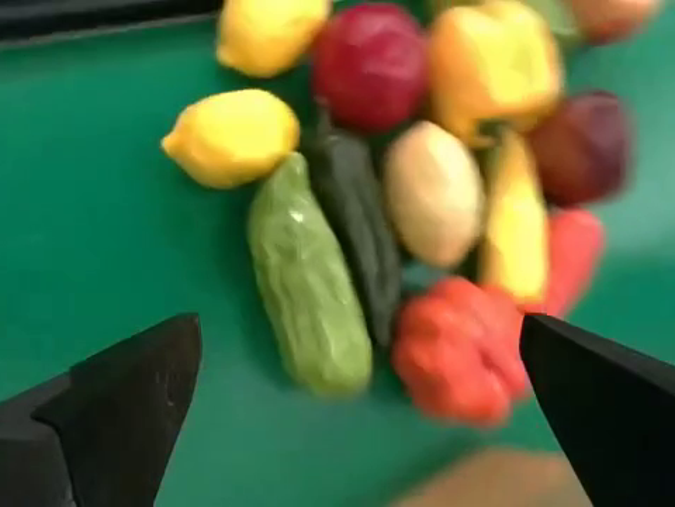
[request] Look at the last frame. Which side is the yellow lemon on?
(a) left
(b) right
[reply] (a)
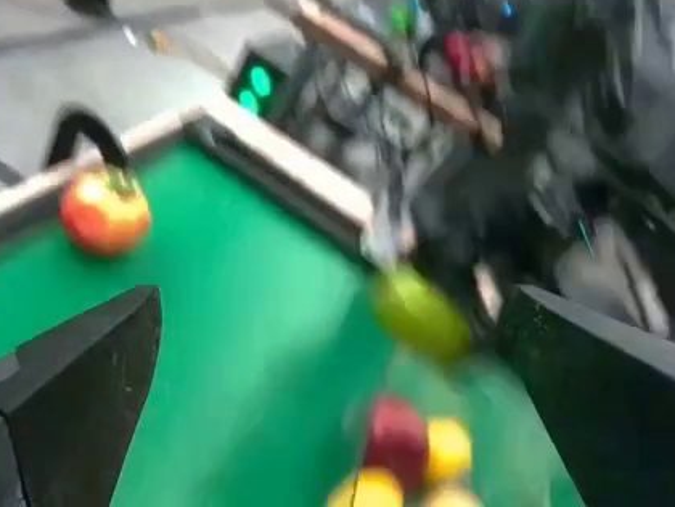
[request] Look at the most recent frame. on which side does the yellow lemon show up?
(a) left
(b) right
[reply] (b)
